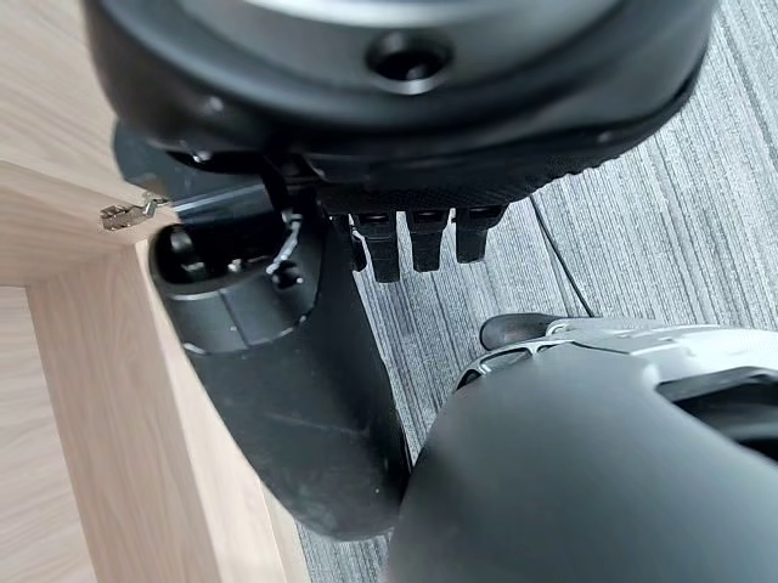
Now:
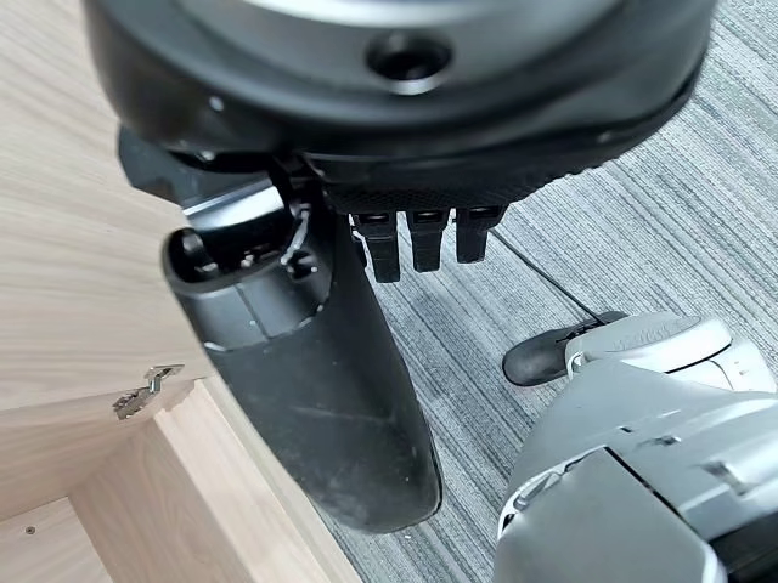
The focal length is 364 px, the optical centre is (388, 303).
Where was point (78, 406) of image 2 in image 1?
[67, 194]
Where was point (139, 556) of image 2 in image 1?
[81, 368]
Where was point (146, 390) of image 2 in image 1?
[139, 210]
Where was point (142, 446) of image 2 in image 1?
[115, 267]
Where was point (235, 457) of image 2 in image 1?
hidden
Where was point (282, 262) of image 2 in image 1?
moved
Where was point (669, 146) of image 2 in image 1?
[728, 185]
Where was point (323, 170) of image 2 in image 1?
on the gripper
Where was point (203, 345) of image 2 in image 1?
on the gripper
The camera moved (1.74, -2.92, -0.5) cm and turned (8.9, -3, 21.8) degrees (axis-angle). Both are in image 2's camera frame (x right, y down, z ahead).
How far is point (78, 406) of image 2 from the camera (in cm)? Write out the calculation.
Match in image 1: (67, 194)
Lens distortion: small
With the camera's turn undone = (67, 194) rotated by (-8.9, 3, -21.8) degrees = (95, 371)
Disparity in y = 371 - 406 = -35 px
Pixels from centre = 371 - 303 = 68 px
Depth = (focal length * move down - pixels from centre * move ahead) / disparity = (364 * (-2.92) - 68 * (-0.5)) / (-35) = (-1062.88 - (-34)) / (-35) = -1028.88 / (-35) = 29.4 cm
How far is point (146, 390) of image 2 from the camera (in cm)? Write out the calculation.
Match in image 1: (139, 210)
Lens distortion: small
With the camera's turn undone = (139, 210) rotated by (-8.9, 3, -21.8) degrees = (162, 360)
Disparity in y = 360 - 390 = -30 px
Pixels from centre = 360 - 303 = 57 px
Depth = (focal length * move down - pixels from centre * move ahead) / disparity = (364 * (-2.92) - 57 * (-0.5)) / (-30) = (-1062.88 - (-28.5)) / (-30) = -1034.38 / (-30) = 34.5 cm
